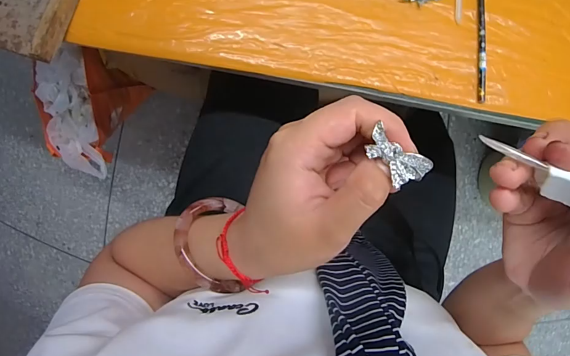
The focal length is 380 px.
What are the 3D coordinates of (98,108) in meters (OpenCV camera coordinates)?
(-0.390, -0.125, 0.713)

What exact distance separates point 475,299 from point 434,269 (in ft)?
0.888

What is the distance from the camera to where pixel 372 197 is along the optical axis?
0.156 m

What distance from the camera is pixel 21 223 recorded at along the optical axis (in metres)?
1.118

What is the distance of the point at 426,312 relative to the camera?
257 mm

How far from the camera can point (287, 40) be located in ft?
1.129

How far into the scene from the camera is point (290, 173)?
16.9cm

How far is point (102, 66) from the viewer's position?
2.385ft

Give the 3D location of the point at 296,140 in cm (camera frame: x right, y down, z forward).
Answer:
(0.5, -1.7, 16.6)

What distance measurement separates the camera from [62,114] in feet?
2.325

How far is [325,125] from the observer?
16.3 centimetres

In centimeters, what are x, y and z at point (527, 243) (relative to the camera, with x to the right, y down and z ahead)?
(13.1, 4.4, 17.8)

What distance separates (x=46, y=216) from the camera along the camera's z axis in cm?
111.7
